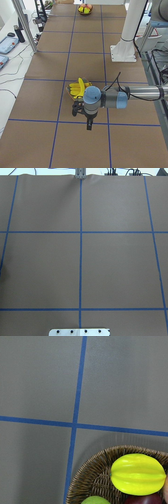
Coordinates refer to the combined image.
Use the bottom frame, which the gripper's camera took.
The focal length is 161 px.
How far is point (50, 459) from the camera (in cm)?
34.0
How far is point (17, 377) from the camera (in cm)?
35.0
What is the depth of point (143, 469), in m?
0.290
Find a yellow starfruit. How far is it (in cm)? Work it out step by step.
Pixel: (137, 474)
Edges: (110, 470), (165, 479)
Size in the image = √((165 - 110)² + (479 - 470)²) = 56 px
Actual size ≈ 10.0 cm
Distance from the camera = focal length × actual size / size in the image = 161 × 10.0 / 56 = 28.8 cm
